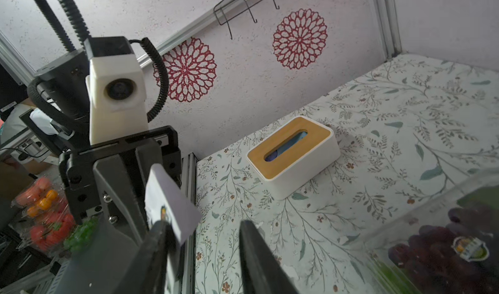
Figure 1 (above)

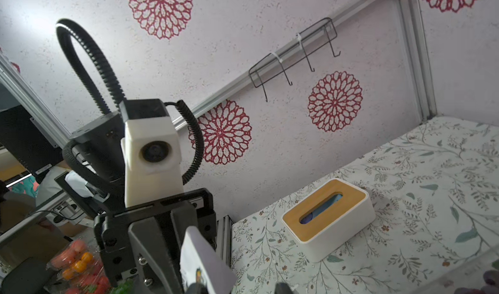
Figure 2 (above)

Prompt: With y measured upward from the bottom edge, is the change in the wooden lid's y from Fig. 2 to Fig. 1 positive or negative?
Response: positive

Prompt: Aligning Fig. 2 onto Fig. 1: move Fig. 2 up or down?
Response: up

